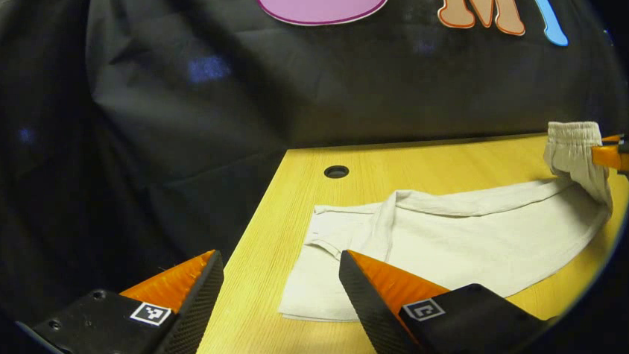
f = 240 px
1. Estimate, in the real 3D scene, the distance from the black cloth wall at (221, 126) to the surface at (174, 80).
0.17 meters
2. Estimate, in the real 3D scene, the distance from the surface at (166, 96) to the surface at (452, 67).
0.66 meters
3. Estimate, in the real 3D scene, the distance from the surface at (104, 145) to the surface at (124, 103).
0.13 meters
4. Estimate, in the real 3D scene, the distance from the surface at (121, 124) to the surface at (260, 234).
0.46 meters
5. Tell me the distance from the viewpoint to the black cloth wall at (221, 126).
0.52 meters
6. please estimate depth for the surface at (174, 80)
0.42 meters
7. Is the surface at (260, 234) more distant from the camera than 0.1 meters?
yes
8. At what distance from the camera does the surface at (166, 96) appear?
0.44 meters
